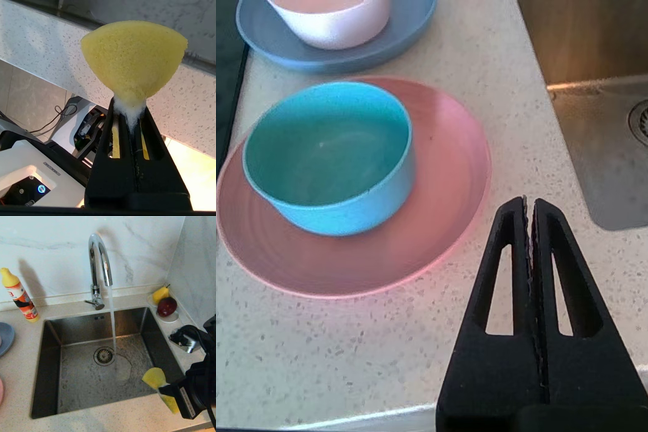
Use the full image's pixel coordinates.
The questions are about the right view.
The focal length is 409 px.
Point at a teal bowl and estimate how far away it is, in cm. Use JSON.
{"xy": [331, 157], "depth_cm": 32.9}
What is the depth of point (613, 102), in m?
0.701
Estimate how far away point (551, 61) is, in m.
0.655
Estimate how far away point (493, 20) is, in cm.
44.2
